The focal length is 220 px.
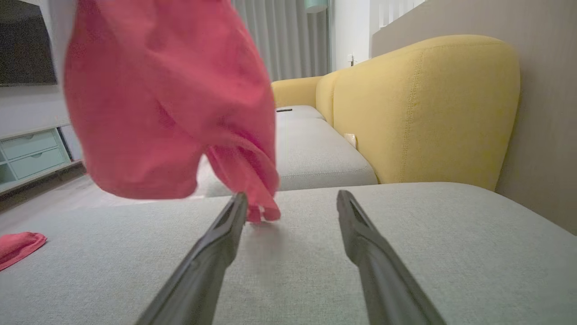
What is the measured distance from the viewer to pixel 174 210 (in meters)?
0.445

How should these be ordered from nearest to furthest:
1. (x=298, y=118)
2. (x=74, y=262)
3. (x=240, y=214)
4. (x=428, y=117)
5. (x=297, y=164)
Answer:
(x=240, y=214)
(x=74, y=262)
(x=428, y=117)
(x=297, y=164)
(x=298, y=118)

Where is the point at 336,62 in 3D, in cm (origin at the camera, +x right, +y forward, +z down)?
(64.6, 301.5, -162.1)

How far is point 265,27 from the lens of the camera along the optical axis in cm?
337.2

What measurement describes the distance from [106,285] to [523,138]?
2.975 ft

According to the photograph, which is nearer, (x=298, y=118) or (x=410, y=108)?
(x=410, y=108)

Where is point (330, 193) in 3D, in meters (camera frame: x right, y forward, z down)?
(0.086, 0.458, 0.026)

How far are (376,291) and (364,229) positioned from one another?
0.075 feet

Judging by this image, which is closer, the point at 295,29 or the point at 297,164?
the point at 297,164

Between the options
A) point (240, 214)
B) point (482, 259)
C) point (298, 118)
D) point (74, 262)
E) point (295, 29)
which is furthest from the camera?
point (295, 29)

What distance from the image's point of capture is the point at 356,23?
1.944 metres

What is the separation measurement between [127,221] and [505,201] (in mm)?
716

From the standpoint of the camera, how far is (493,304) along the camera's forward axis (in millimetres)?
206

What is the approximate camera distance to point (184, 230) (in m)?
0.364

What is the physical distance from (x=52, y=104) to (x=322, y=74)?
135.54 inches

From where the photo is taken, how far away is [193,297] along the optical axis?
0.202 ft

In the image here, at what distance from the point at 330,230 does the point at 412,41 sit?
1.176m

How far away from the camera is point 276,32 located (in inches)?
133.68

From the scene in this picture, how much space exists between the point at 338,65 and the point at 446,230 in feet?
9.860

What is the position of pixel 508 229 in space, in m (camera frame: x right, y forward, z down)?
(0.317, 0.307, 0.070)

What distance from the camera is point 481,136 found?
0.560 m

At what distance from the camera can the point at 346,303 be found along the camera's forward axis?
0.222 m
